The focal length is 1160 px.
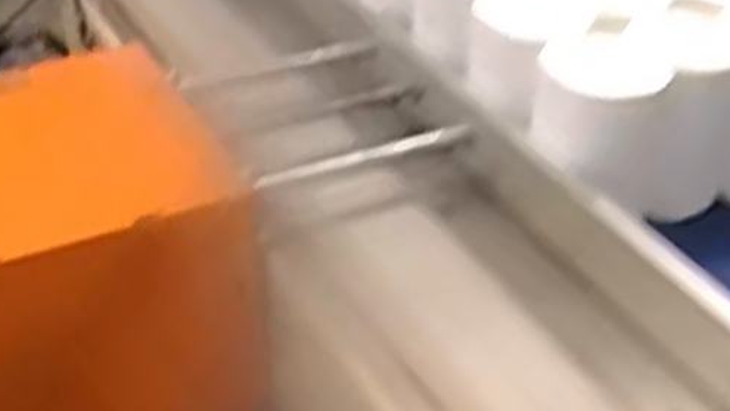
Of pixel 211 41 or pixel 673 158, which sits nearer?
pixel 673 158

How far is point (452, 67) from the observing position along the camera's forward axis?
0.96m

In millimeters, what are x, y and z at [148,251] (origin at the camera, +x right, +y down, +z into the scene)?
(-154, 32, 816)

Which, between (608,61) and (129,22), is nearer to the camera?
(608,61)

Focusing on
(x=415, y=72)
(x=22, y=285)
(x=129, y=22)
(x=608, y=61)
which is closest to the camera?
(x=22, y=285)

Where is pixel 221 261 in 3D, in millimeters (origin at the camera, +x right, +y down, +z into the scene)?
(-105, 41, 848)

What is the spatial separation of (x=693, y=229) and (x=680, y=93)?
0.11 metres

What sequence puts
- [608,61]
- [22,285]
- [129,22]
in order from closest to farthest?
[22,285]
[608,61]
[129,22]

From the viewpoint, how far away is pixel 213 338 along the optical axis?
2.872ft

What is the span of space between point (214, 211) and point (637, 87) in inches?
12.04

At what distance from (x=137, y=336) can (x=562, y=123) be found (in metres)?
0.35

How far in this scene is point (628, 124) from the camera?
84.5 centimetres

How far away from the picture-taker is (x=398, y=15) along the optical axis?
103.1cm

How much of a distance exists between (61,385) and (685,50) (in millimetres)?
511

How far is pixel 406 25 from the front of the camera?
102.7 cm

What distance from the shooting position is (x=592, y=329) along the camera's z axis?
87.5cm

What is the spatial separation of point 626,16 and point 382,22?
0.23 m

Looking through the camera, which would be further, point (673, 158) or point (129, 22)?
point (129, 22)

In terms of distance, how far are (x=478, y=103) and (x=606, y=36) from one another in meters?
0.11

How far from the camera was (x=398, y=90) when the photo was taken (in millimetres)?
998

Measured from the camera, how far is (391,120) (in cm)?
98.0

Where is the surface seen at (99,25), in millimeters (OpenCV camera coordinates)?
(-284, -193, 1238)

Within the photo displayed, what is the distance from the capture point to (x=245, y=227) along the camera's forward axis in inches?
33.37
